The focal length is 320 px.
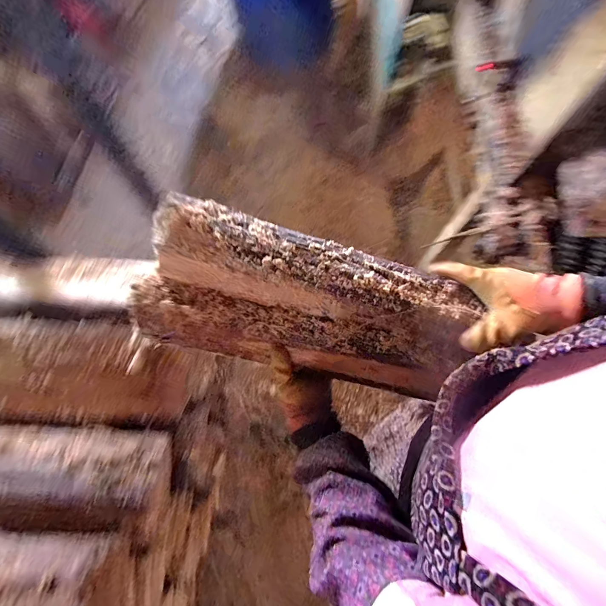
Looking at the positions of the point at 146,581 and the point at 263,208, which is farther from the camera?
the point at 263,208

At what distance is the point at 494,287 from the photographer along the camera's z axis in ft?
1.266

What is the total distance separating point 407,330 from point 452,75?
54.21 inches

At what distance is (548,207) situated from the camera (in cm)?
60.7

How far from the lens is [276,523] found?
1266 mm

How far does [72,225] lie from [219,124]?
3.278 ft

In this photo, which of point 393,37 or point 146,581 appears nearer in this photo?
point 146,581

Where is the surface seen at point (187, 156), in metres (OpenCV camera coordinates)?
(-0.686, -0.871, 1.915)

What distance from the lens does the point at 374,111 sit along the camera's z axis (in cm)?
152.7

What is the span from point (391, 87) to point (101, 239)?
5.574 feet

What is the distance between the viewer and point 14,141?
1.624m

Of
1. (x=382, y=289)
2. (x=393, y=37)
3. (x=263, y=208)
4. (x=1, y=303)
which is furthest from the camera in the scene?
(x=263, y=208)

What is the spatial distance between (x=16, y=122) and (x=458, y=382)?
232.2 centimetres

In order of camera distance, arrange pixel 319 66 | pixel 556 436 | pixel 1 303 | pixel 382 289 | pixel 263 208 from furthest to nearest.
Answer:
pixel 319 66 → pixel 263 208 → pixel 1 303 → pixel 382 289 → pixel 556 436

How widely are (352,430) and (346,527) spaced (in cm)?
39.2

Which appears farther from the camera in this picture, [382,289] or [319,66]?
[319,66]

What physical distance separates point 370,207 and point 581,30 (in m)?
1.041

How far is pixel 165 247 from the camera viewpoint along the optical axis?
1.296ft

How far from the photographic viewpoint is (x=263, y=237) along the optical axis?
0.399 m

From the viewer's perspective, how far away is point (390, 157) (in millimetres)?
1622

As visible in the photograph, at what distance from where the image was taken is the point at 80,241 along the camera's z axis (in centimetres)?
175.1

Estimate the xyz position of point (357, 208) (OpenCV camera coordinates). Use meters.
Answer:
(0.266, -0.461, 1.566)

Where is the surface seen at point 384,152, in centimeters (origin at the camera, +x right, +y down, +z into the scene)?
(41.0, -75.8, 162.4)
